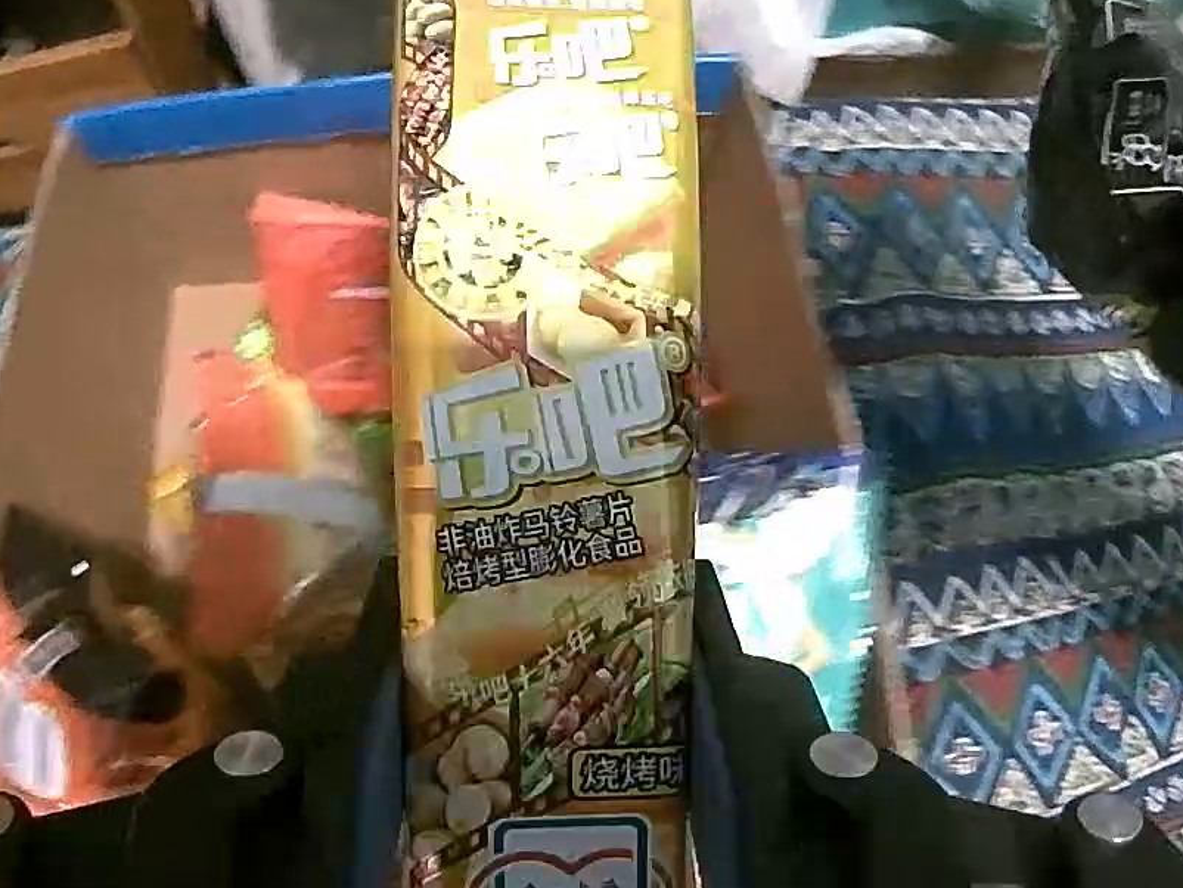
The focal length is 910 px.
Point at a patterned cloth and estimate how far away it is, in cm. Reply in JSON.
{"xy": [1120, 604], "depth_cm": 29.2}
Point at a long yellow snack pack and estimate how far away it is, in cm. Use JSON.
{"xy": [546, 117], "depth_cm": 10.8}
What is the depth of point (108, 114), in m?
0.265
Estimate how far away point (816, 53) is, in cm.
48.5
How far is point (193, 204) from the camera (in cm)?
31.3
